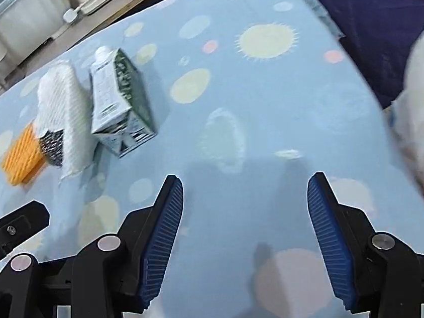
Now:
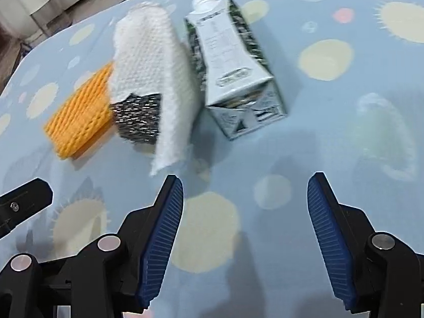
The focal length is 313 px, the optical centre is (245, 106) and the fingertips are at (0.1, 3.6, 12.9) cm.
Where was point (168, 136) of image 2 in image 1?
[66, 157]
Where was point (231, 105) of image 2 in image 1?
[111, 131]
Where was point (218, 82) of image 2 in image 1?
[98, 116]
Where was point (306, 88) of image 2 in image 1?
[173, 111]
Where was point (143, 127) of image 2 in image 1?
[59, 154]
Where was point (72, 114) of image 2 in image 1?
[20, 152]
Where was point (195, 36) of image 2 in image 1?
[92, 83]
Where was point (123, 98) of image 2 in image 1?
[43, 134]
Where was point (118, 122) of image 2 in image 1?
[43, 152]
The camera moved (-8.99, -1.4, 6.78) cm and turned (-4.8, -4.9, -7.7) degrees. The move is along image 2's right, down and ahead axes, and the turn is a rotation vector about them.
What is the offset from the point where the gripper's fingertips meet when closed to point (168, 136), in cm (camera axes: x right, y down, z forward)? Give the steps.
Match in image 1: (66, 157)
Lens distortion: too large to triangulate
Depth by eye ≈ 18.1 cm
Right of the camera ≈ -4.6 cm
Down from the camera ≈ 1.8 cm
Offset = (right, down, depth) - fingertips = (-4.6, 1.8, 18.1) - (0.1, 3.6, 12.9) = (-4.7, -1.8, 5.2) cm
Would the fingertips close on that exact spot? no
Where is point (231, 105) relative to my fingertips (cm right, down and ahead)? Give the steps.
Match in image 1: (111, 131)
Lens distortion: too large to triangulate
Depth by eye ≈ 20.2 cm
Right of the camera = (x - centre x) · depth / focal length = (231 - 245) · 20.2 / 313 = -0.9 cm
Down from the camera = (y - centre y) · depth / focal length = (105 - 106) · 20.2 / 313 = -0.1 cm
Offset = (right, down, depth) - fingertips = (-0.9, -0.1, 20.2) - (0.1, 3.6, 12.9) = (-1.0, -3.7, 7.3) cm
Would the fingertips close on that exact spot? no
